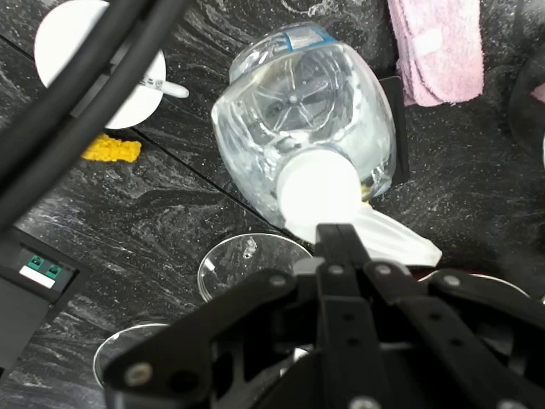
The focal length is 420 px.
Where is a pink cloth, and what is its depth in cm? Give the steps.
Location: (440, 67)
Opposite edges: (399, 53), (481, 49)
Size in pixels = √((481 - 399)² + (53 - 49)²) = 82 px
True size ≈ 7.7 cm
Depth = focal length · true size / size in pixels = 420 · 7.7 / 82 = 39.4 cm
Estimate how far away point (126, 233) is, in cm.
55.7
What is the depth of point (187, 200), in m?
0.527
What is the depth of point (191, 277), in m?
0.598
